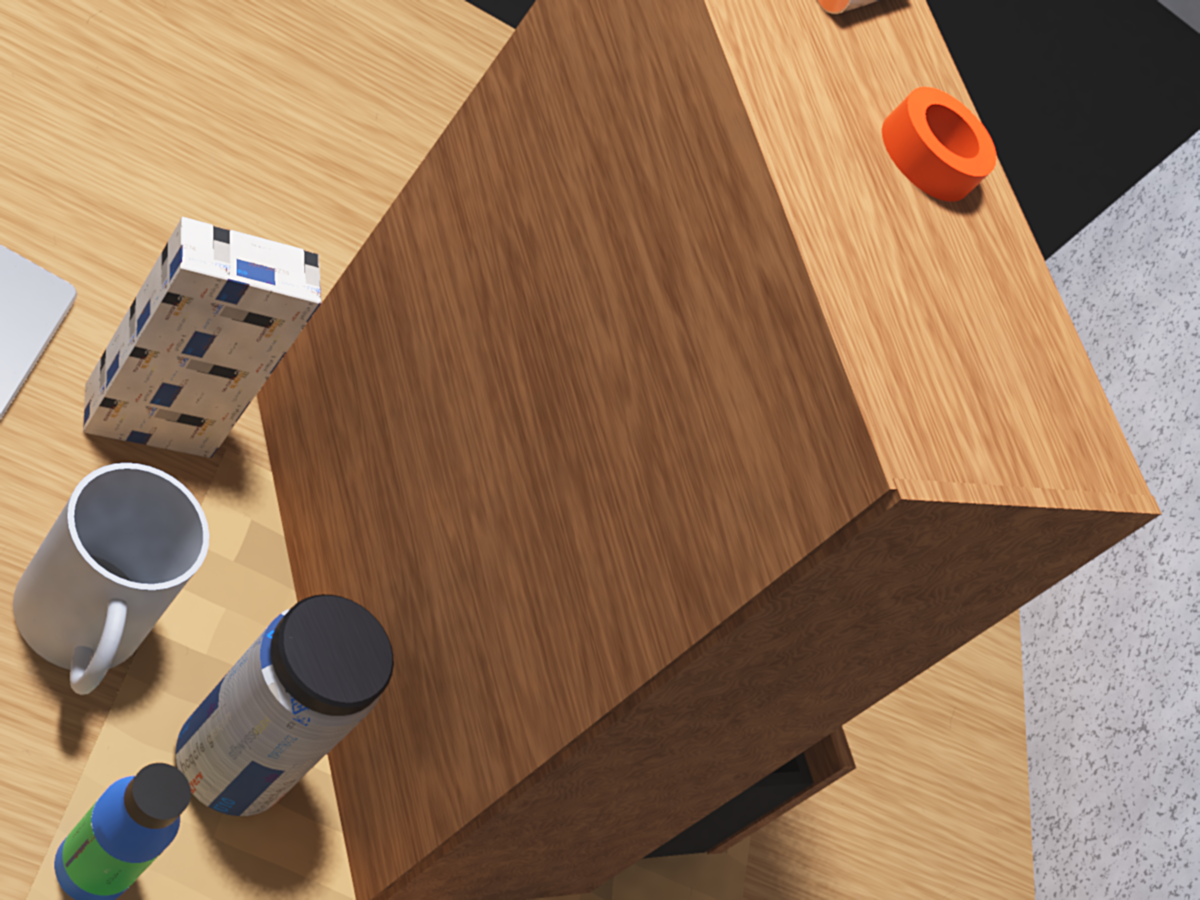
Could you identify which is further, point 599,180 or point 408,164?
point 408,164

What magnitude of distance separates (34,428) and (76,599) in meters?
0.17

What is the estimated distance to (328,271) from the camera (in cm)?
125.9

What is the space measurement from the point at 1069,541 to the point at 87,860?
0.52 metres

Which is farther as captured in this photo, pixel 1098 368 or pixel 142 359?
pixel 1098 368

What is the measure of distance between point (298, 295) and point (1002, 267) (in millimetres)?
406

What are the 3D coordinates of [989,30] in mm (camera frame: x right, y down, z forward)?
(764, -823, 3406)

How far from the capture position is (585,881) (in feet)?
3.50

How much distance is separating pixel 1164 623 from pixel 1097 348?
32.1 centimetres

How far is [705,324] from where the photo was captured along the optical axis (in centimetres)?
76.9

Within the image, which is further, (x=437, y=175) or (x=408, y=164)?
(x=408, y=164)

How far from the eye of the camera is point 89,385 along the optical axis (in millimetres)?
1085

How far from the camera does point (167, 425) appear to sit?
42.54 inches

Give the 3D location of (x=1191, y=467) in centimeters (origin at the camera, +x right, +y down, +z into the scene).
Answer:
(46.2, 1.4, 135.7)

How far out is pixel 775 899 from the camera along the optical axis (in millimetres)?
1172

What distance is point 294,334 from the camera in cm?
101.9

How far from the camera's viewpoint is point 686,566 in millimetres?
770
